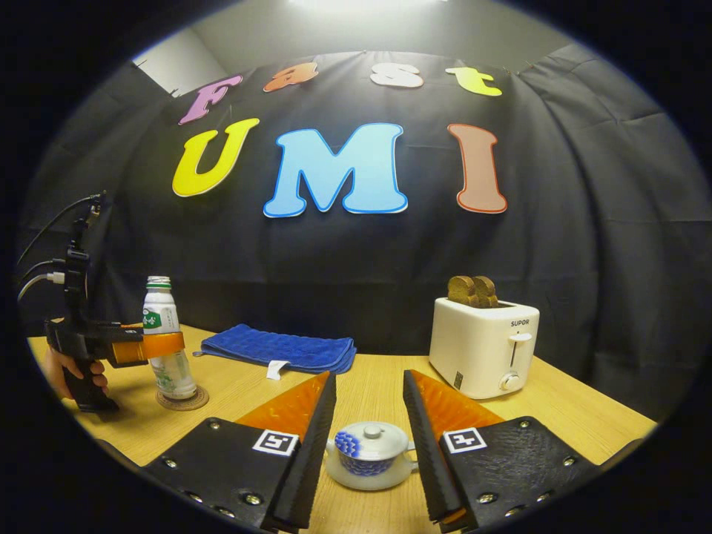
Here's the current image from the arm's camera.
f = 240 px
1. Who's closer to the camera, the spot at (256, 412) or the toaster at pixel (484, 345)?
The spot at (256, 412).
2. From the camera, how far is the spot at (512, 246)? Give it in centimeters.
49.3 centimeters.
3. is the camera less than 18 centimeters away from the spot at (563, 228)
No.
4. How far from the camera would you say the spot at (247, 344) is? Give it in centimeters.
47.1 centimeters.
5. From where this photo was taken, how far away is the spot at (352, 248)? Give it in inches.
21.0 inches.
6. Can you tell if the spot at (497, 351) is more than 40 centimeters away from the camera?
No.
